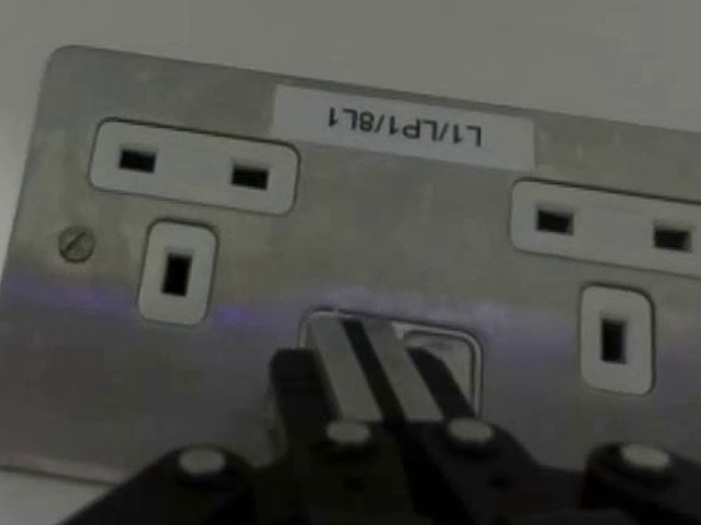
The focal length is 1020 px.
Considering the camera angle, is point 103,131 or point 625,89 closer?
point 103,131

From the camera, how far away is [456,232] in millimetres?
201

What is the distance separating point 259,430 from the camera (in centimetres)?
18.1

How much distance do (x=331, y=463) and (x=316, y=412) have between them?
0.019 meters

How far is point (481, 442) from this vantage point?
0.131 metres

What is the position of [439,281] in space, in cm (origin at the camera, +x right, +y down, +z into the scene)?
(1.6, 0.4, 19.7)

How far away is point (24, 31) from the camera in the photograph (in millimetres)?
202

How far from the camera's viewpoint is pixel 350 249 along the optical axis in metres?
0.196

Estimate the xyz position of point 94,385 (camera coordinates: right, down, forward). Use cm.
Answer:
(-4.6, 2.2, 17.8)

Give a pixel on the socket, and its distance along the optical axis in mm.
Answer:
[389, 240], 198 mm

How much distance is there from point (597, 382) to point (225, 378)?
0.219 feet

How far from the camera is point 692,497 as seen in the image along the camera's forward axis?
123 mm

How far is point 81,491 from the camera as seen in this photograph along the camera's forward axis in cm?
17.3

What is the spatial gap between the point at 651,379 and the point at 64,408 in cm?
10.5

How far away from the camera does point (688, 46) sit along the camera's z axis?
0.227m

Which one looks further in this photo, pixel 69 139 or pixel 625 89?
pixel 625 89

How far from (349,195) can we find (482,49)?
0.045 metres

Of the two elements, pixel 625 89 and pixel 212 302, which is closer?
pixel 212 302
